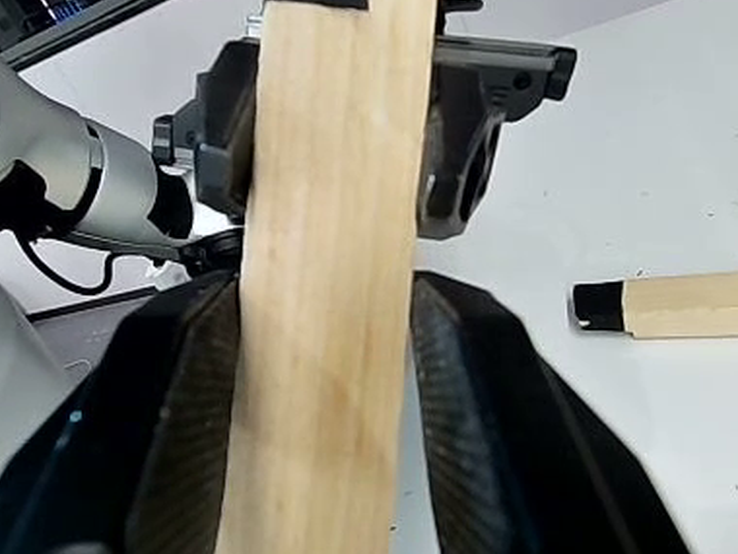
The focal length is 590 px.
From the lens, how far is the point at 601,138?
0.529 metres

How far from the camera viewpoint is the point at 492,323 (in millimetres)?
80

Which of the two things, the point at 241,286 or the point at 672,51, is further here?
the point at 672,51

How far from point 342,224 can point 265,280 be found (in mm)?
16

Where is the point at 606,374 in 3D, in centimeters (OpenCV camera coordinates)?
(13.5, 5.5, 34.6)

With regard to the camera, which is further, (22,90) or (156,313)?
(22,90)

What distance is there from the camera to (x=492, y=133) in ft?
0.407

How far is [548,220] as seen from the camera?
1.541 feet

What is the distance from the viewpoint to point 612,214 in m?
0.447

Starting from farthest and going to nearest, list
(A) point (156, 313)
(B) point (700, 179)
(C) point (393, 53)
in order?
(B) point (700, 179) → (C) point (393, 53) → (A) point (156, 313)

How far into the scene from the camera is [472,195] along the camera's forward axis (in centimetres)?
11.1

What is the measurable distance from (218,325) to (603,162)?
0.482 metres

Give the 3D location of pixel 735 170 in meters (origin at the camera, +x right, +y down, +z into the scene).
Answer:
(0.259, -0.076, 0.430)

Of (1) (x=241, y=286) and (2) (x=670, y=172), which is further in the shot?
(2) (x=670, y=172)

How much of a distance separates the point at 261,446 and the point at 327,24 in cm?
6.9

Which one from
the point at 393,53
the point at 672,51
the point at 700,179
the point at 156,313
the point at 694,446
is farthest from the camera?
the point at 672,51

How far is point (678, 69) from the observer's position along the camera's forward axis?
56.7 centimetres

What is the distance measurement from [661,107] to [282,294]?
53.4 cm

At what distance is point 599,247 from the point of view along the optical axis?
42.5 centimetres

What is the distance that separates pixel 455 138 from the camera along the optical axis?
0.104 m

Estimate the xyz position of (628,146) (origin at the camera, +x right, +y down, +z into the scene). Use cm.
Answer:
(21.8, -11.0, 50.4)

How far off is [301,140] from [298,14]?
0.021 meters

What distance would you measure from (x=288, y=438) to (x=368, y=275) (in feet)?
0.096
